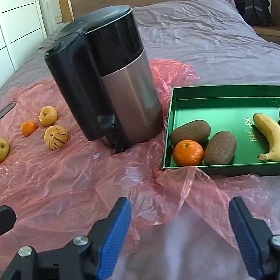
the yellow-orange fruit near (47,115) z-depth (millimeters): 478
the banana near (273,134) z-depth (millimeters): 263
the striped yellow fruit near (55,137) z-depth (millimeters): 402
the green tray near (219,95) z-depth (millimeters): 403
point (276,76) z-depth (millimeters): 428
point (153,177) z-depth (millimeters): 280
